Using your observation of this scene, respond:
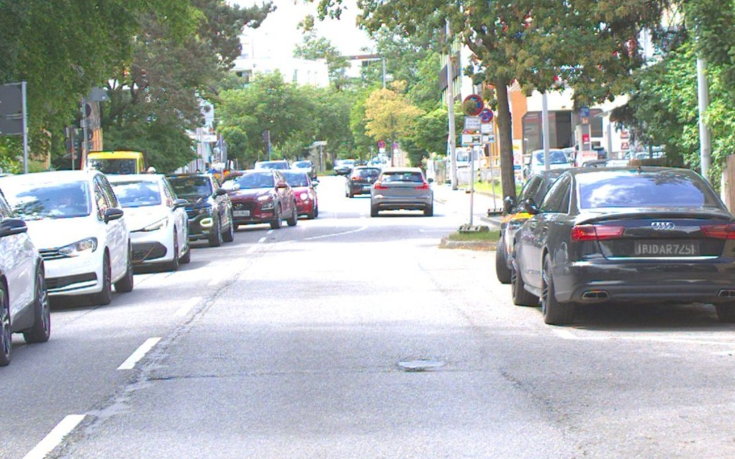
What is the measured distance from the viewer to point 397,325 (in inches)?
856

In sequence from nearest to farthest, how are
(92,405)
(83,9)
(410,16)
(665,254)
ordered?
(92,405) → (665,254) → (410,16) → (83,9)

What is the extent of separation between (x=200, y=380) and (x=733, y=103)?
20315 millimetres

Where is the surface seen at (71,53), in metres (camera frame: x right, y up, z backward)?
(-7.47, 4.42, -57.34)

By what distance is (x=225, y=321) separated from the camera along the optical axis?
73.6ft

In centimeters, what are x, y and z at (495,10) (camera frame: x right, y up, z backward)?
(223, 380, -3976)

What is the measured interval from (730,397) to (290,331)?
6.80m

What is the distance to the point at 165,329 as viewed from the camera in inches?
851

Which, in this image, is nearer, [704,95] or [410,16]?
[704,95]

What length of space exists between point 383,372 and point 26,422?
3362 mm

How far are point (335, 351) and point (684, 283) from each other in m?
3.38

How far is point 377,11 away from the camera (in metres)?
41.3

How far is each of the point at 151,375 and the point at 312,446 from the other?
444cm

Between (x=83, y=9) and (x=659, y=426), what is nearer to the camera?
(x=659, y=426)

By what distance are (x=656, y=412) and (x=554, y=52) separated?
81.9 feet

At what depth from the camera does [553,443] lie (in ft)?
40.7

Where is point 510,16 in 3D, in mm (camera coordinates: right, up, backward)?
(2504, 3708, -39817)

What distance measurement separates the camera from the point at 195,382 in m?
16.2

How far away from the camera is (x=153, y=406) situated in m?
14.6

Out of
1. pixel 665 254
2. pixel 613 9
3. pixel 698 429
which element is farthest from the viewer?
pixel 613 9

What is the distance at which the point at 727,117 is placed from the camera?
34565 mm

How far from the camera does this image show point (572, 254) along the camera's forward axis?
21.0m
